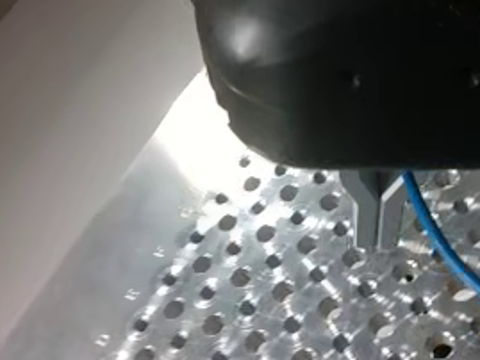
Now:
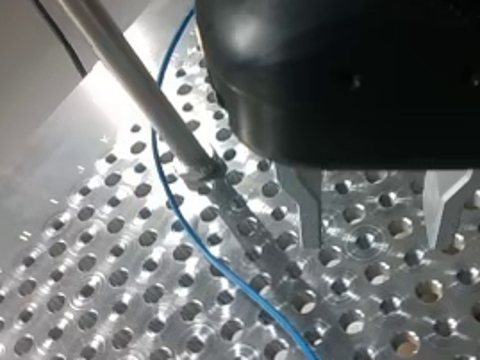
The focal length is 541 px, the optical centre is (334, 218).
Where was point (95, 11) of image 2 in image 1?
out of view
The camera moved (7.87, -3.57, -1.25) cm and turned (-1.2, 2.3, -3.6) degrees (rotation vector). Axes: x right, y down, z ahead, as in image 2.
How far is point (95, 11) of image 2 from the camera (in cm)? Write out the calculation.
In image 1: out of view, so can't triangulate
Depth ≈ 16.9 cm
